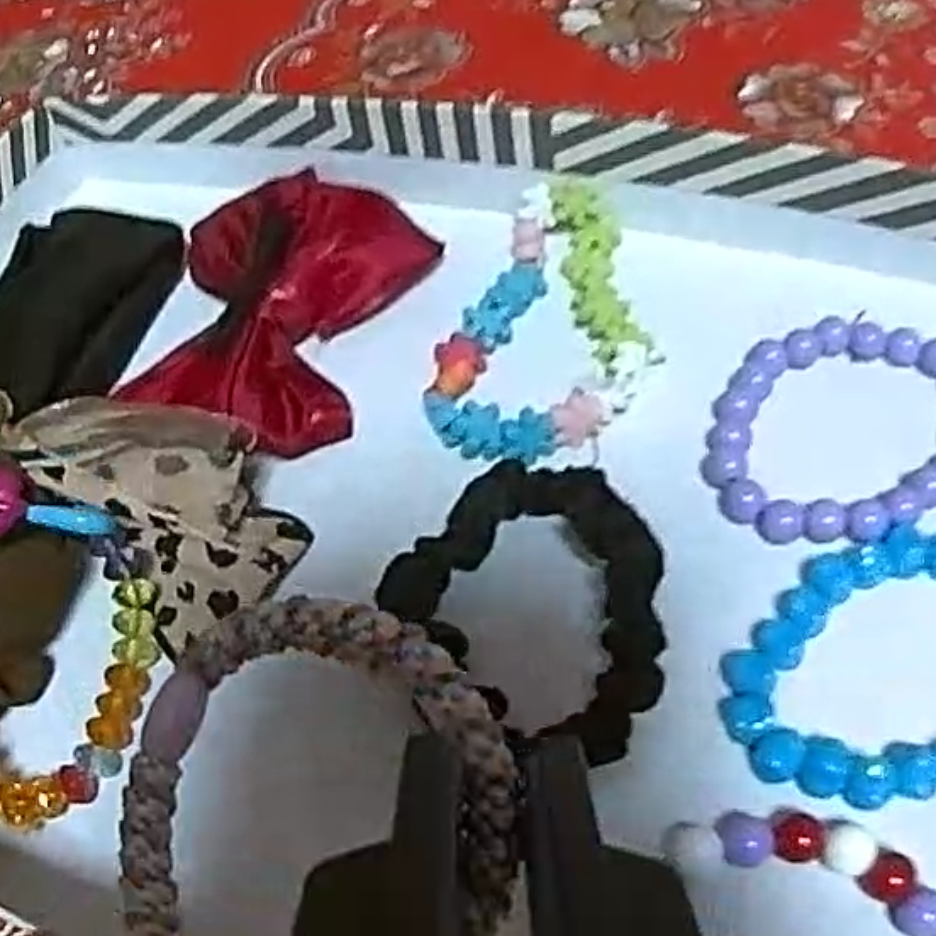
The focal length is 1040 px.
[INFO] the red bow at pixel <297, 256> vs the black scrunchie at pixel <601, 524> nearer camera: black scrunchie
